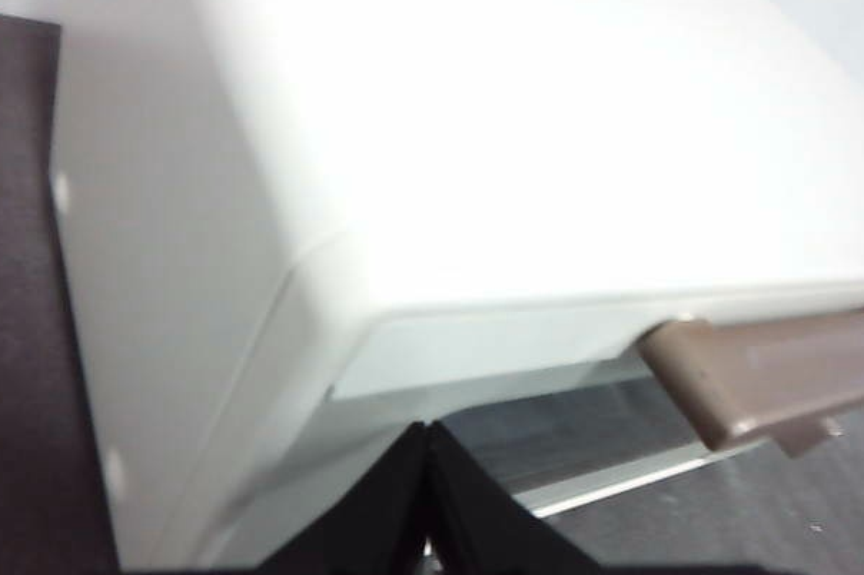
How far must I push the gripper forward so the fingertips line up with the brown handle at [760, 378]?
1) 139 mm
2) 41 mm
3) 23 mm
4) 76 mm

3)

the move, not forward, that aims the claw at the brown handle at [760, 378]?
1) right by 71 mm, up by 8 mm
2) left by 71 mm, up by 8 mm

1)

